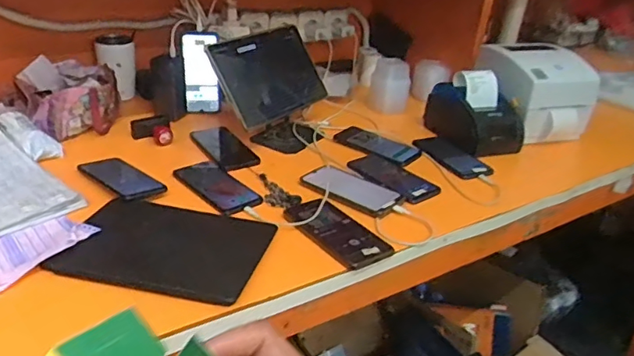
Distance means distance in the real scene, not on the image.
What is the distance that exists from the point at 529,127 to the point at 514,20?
3.017 ft

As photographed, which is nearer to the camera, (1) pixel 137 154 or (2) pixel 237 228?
(2) pixel 237 228

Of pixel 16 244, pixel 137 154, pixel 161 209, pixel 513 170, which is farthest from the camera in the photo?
pixel 513 170

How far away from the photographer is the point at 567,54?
3.348ft

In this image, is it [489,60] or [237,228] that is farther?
[489,60]

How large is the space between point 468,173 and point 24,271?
0.701 meters

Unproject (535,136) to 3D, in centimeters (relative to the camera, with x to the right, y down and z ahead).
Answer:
(43.1, -8.2, 105.3)

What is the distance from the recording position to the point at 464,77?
106.0 centimetres

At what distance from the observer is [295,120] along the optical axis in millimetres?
1123

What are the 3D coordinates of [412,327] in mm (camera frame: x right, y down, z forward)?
(208, 325, 1160)

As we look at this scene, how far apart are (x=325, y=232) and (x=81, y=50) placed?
732 millimetres

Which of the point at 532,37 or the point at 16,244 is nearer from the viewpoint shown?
the point at 16,244

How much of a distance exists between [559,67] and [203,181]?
0.715m

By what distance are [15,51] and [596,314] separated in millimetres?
1581

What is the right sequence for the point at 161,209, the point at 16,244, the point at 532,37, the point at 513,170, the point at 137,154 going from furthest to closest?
the point at 532,37, the point at 513,170, the point at 137,154, the point at 161,209, the point at 16,244

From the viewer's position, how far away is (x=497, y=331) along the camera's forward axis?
124.5cm

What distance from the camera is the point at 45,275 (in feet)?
2.090

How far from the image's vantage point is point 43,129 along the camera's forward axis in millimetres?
966

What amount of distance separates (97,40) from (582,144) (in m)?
1.060

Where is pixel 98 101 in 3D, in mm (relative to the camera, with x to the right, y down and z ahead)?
(-409, -143, 1001)

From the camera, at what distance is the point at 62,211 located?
2.504ft

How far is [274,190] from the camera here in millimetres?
887

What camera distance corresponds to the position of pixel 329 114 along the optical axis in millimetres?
1230
